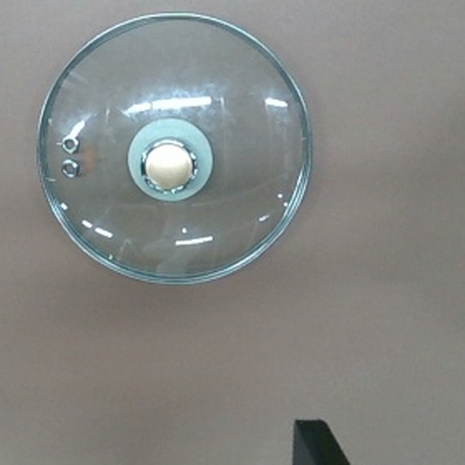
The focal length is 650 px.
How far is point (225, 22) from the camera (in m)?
0.54
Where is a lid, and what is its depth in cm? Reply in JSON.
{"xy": [176, 130], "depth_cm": 54.3}
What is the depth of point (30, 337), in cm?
61.6
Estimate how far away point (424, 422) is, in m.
0.61
